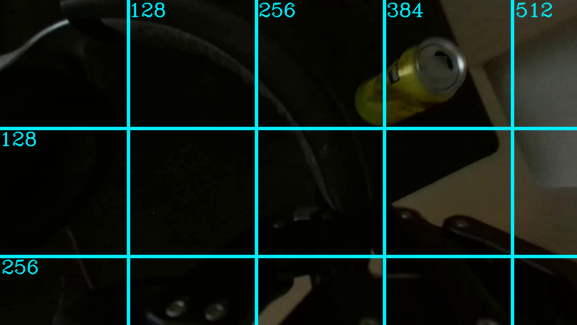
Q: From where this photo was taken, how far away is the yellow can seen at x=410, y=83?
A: The yellow can seen at x=410, y=83 has a depth from the camera of 32.0 centimeters.
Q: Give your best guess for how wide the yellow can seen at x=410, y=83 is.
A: Width-wise, the yellow can seen at x=410, y=83 comes in at 6.3 centimeters.
